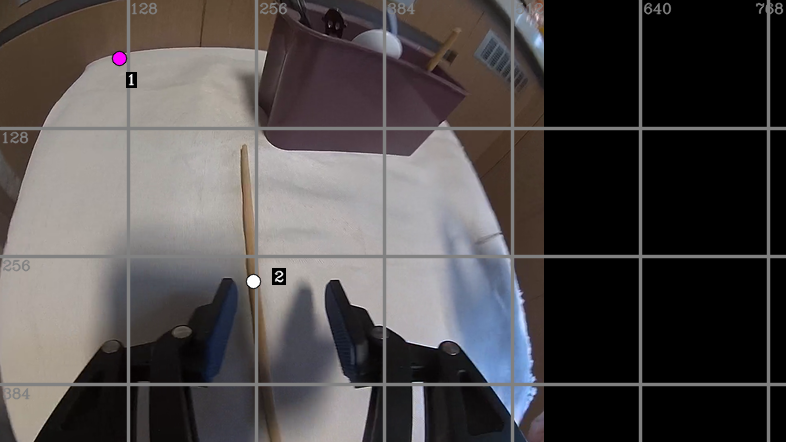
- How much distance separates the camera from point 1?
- 23.4 cm
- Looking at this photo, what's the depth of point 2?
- 14.5 cm
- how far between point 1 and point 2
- 33.5 cm
